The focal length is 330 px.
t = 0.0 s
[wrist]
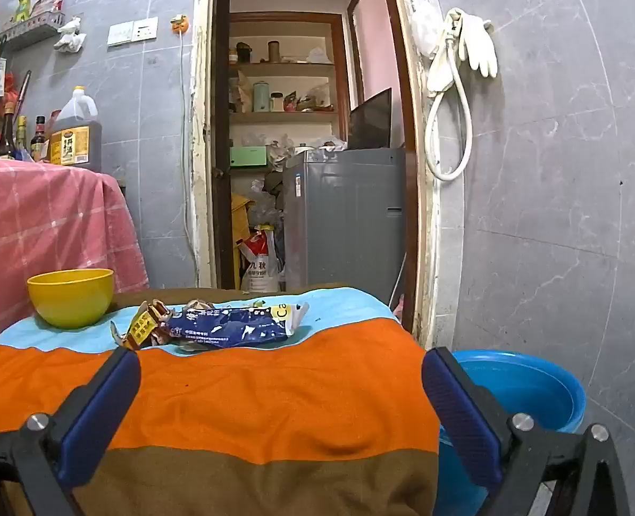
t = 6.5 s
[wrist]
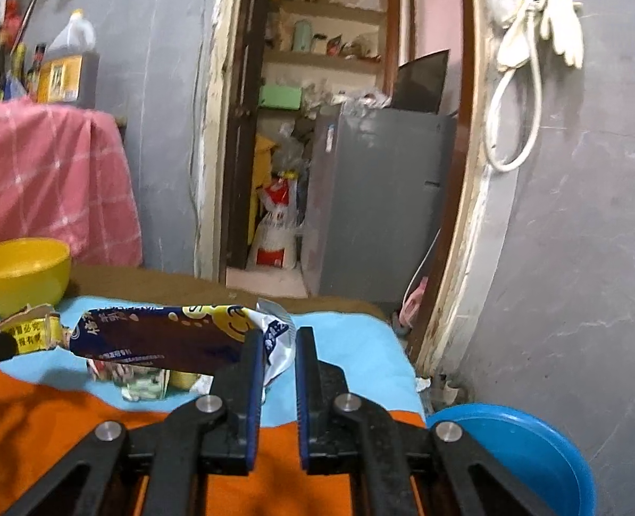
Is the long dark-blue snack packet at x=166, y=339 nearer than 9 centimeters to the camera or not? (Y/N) N
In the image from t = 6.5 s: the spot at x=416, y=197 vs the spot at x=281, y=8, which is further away the spot at x=281, y=8
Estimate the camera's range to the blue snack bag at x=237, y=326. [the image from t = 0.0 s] approximately 31.0 centimeters
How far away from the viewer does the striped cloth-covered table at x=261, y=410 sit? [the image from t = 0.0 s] approximately 20.4 centimeters
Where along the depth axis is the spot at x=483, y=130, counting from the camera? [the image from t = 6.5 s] approximately 73.6 centimeters
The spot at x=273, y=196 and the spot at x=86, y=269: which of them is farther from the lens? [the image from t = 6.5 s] the spot at x=273, y=196
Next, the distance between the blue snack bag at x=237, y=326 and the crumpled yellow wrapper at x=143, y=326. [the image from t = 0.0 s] approximately 9.9 centimeters
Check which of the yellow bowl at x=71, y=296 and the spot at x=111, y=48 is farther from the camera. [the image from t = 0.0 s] the spot at x=111, y=48
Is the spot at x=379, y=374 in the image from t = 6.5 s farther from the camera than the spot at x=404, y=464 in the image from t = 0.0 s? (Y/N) Y
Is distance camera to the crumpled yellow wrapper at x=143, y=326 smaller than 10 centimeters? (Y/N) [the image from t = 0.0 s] N
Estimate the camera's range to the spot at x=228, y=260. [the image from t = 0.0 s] approximately 169.8 centimeters
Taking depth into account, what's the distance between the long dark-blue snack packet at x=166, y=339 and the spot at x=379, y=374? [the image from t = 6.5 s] approximately 16.6 centimeters
